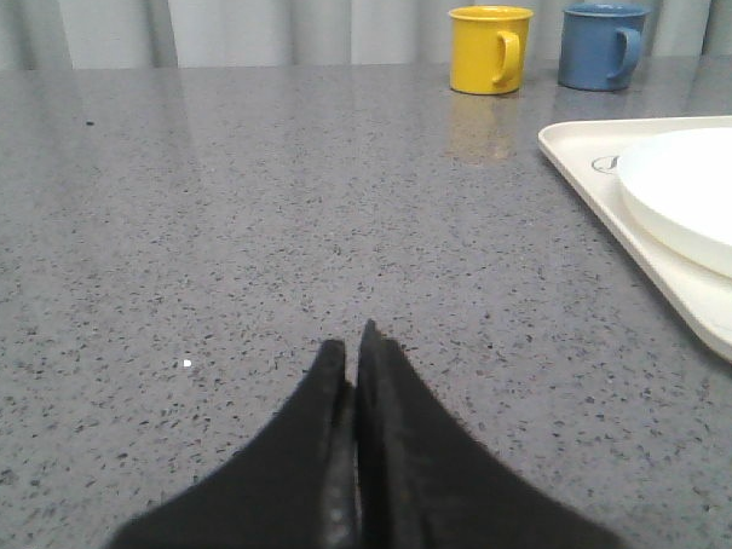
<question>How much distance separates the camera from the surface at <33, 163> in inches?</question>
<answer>approximately 16.2 inches</answer>
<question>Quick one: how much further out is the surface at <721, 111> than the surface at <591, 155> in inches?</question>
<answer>approximately 3.5 inches</answer>
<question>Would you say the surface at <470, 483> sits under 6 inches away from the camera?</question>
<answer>yes</answer>
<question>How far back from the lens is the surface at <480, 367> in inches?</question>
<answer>approximately 8.6 inches</answer>
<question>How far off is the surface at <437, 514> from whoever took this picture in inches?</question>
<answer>approximately 2.5 inches</answer>
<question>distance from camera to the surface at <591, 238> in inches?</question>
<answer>approximately 11.9 inches</answer>
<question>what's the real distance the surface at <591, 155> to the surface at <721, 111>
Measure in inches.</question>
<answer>approximately 6.9 inches</answer>
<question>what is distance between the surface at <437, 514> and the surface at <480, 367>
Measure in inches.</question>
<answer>approximately 6.3 inches</answer>
